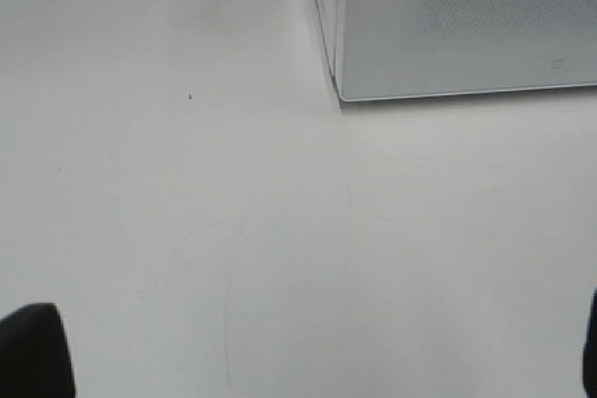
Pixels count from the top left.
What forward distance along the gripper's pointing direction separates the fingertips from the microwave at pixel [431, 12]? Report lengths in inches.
15.2in
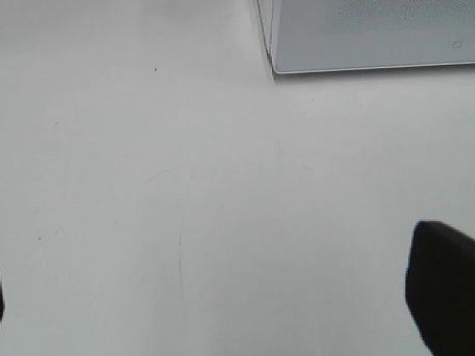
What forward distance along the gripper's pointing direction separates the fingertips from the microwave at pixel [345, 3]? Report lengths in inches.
15.1in
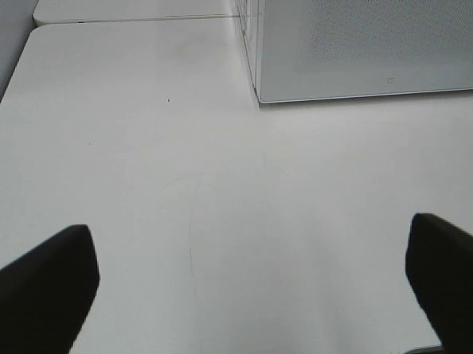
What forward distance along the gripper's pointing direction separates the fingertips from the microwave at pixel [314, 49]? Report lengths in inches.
15.2in
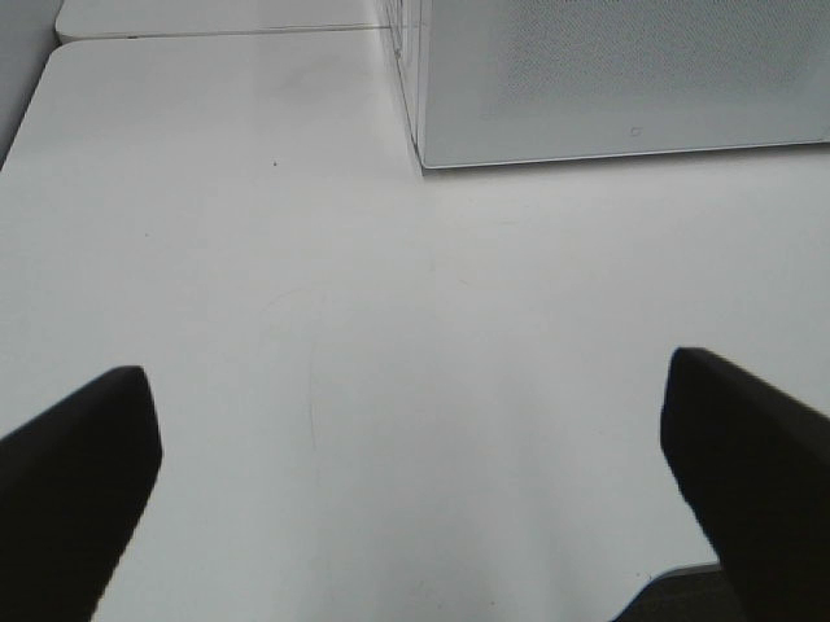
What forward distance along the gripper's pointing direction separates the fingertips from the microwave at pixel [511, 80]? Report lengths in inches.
15.4in
